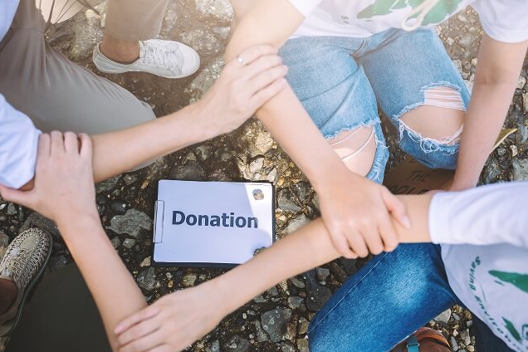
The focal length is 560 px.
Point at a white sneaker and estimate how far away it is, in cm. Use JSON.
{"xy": [154, 60], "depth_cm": 136.9}
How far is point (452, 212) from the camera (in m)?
0.922
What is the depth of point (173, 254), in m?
1.296
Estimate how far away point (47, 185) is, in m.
0.953
